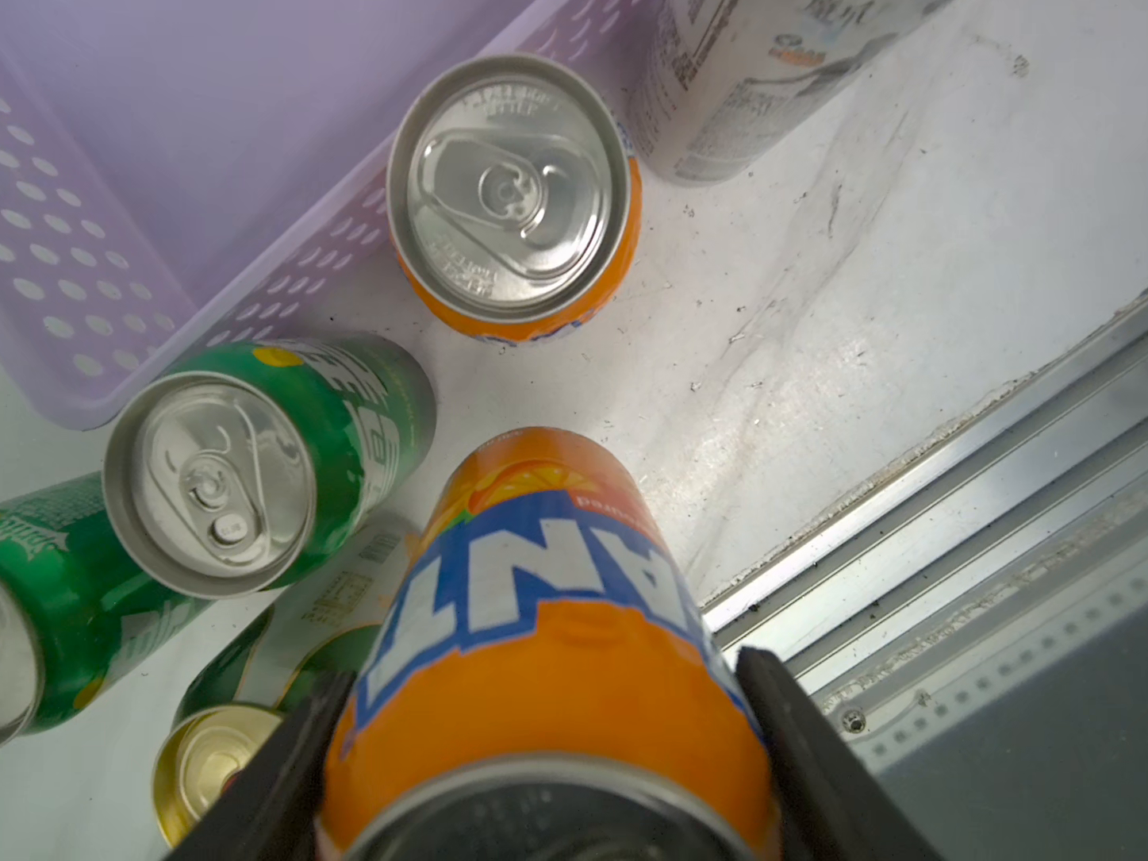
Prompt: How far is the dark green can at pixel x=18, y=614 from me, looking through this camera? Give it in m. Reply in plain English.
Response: From the viewpoint of this photo, the dark green can at pixel x=18, y=614 is 0.138 metres away.

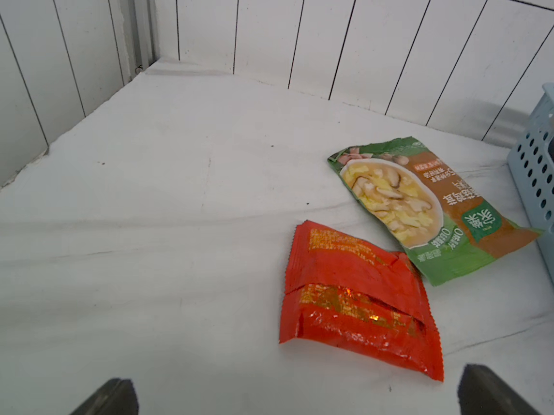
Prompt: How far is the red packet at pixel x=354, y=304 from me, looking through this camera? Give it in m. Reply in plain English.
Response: From the viewpoint of this photo, the red packet at pixel x=354, y=304 is 0.183 metres away.

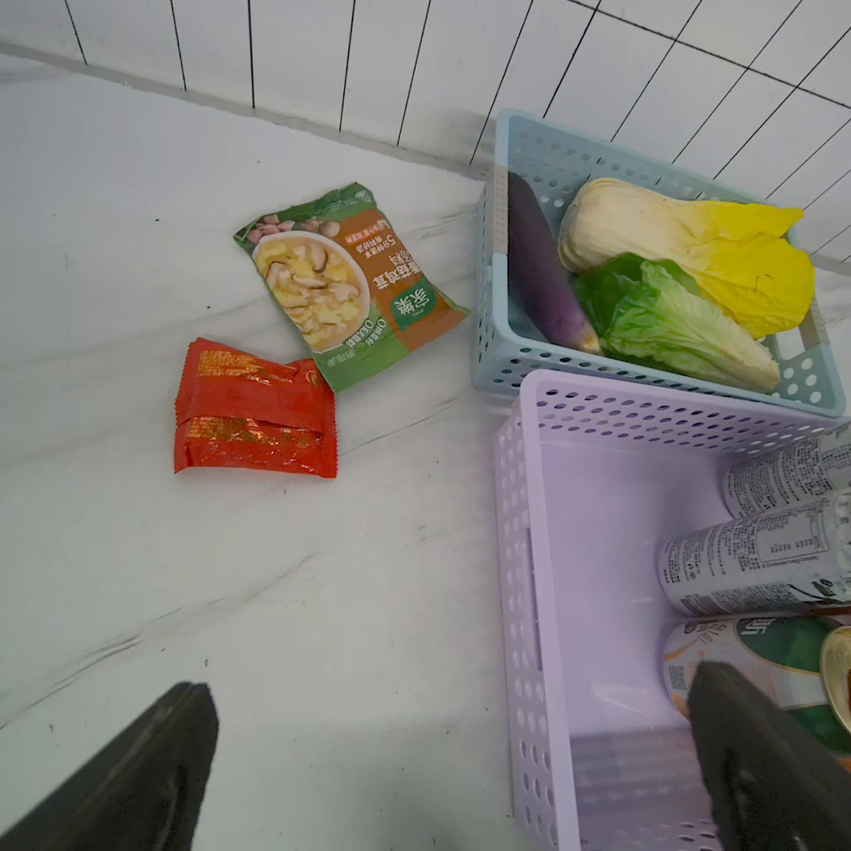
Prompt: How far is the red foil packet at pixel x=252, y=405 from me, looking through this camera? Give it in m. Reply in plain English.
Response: From the viewpoint of this photo, the red foil packet at pixel x=252, y=405 is 0.298 metres away.

